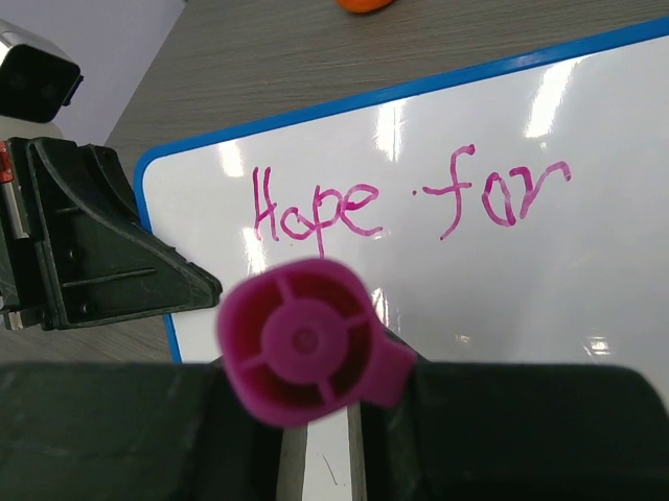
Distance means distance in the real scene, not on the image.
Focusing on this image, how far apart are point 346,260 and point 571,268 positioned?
9.1 centimetres

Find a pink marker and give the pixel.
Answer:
[303, 339]

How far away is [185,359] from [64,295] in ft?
0.233

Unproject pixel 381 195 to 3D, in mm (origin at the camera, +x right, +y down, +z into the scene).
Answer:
(19, -24, 177)

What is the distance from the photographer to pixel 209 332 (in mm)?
223

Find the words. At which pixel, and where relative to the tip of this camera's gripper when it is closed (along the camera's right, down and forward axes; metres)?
(454, 190), offset (0.051, -0.042, 0.017)

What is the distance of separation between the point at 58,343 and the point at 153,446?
51.6 centimetres

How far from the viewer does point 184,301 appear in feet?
0.708

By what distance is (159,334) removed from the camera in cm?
38.0

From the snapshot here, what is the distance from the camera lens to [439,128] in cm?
16.4

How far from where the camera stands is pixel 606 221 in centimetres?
14.9

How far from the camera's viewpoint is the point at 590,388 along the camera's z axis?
34 millimetres

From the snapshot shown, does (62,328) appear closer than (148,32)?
Yes

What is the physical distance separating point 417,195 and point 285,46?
383mm

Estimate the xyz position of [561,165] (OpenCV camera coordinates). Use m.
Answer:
(0.084, -0.032, 0.151)

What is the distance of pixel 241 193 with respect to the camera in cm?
20.1

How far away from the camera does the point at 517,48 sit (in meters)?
0.324

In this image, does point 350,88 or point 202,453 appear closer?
point 202,453

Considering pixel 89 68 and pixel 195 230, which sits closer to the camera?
pixel 195 230
